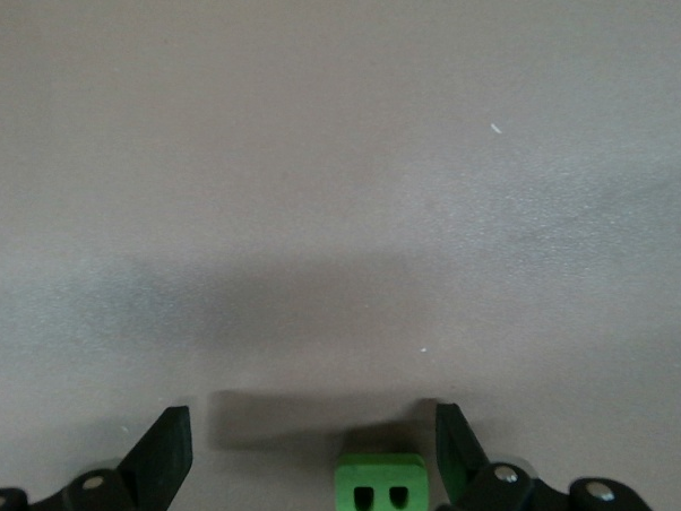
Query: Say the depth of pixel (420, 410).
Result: 15.0 centimeters
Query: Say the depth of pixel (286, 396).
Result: 15.4 centimeters
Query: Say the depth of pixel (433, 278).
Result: 15.1 centimeters
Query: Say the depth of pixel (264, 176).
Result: 15.7 centimeters
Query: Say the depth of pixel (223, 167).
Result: 15.8 centimeters
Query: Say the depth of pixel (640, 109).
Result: 14.7 centimeters
